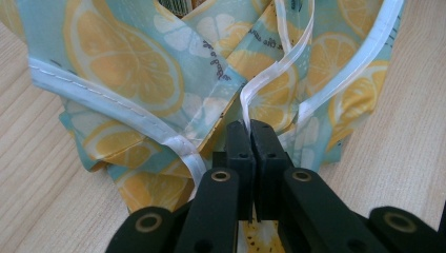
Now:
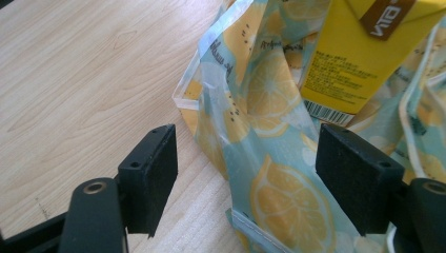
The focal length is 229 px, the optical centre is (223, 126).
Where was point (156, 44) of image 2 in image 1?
out of view
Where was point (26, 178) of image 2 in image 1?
out of view
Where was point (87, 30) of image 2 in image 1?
out of view
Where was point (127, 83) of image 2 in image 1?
out of view
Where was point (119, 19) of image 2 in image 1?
out of view
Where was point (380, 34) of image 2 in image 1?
out of view
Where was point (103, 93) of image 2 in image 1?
out of view
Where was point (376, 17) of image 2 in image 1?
out of view
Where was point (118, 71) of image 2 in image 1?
out of view
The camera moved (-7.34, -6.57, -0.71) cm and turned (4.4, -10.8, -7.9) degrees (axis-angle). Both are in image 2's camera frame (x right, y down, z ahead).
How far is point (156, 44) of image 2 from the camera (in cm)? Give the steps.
In image 1: out of view, so can't triangulate
Depth: about 23.8 cm
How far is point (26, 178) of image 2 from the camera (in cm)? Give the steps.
In image 1: out of view, so can't triangulate
Depth: about 19.4 cm
